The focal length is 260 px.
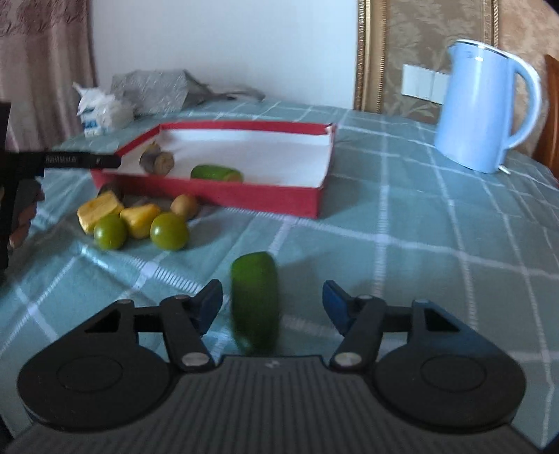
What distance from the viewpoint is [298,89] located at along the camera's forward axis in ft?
2.55

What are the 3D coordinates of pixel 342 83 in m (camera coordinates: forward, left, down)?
(0.717, -0.225, -0.434)

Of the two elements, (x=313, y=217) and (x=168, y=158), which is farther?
(x=168, y=158)

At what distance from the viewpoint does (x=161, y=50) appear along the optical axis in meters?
0.82

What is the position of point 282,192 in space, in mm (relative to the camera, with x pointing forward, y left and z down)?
(239, -10, -27)

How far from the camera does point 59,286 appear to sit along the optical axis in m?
0.18

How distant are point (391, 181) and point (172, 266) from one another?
279mm

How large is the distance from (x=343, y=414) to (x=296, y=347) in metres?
0.12

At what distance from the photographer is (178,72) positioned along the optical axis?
0.56 m

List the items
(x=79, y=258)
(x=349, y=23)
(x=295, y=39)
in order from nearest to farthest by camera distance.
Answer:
(x=79, y=258) < (x=349, y=23) < (x=295, y=39)

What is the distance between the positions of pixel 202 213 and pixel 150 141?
0.25 meters

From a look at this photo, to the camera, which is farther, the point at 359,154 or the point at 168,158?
the point at 359,154

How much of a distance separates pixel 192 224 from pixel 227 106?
0.49 m

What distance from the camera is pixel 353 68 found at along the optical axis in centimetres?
67.6

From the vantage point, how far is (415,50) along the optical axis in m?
0.51

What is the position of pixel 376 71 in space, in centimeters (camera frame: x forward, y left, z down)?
(57.8, -28.6, -40.6)

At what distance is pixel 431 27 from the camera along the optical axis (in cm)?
44.5

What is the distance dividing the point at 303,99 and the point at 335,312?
821 millimetres

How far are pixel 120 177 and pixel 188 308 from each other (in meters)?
0.26

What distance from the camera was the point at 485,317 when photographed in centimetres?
14.8

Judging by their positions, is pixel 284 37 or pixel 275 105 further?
pixel 284 37

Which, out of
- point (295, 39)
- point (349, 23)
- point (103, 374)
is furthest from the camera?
point (295, 39)

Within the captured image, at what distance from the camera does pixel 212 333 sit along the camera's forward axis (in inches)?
6.26
